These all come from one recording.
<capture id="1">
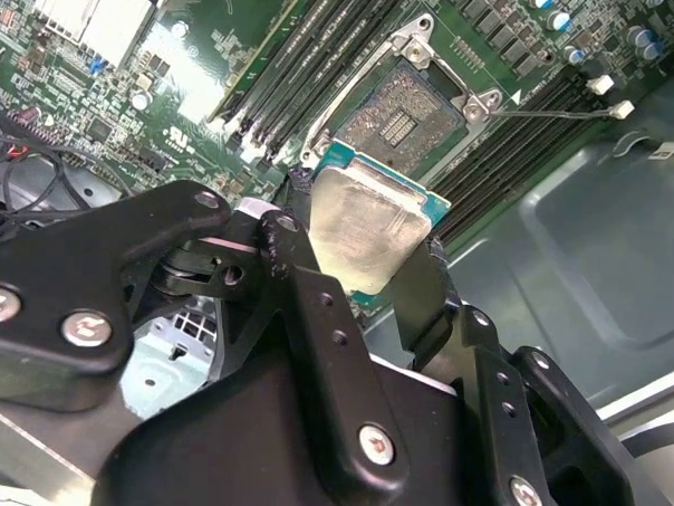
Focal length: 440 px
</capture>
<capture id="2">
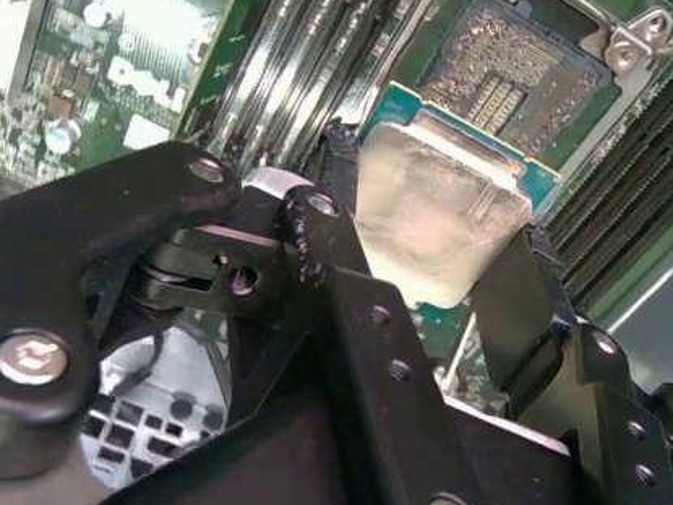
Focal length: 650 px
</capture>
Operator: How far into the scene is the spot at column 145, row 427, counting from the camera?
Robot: approx. 30.2 cm
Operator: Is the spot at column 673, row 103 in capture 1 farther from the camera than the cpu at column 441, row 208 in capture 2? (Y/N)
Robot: Y
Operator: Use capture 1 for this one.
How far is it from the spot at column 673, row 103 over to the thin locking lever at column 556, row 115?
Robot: approx. 5.5 cm
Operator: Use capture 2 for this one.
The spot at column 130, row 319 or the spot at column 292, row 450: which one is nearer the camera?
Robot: the spot at column 292, row 450
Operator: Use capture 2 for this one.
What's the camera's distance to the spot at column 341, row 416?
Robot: approx. 7.4 cm
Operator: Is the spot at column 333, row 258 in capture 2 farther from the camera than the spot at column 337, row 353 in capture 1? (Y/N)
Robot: Y
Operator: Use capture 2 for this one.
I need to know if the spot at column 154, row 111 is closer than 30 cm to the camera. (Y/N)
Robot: Y
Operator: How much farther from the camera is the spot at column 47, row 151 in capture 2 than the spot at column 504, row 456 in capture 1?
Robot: 15.5 cm
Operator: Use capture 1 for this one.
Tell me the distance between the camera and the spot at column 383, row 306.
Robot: approx. 33.1 cm
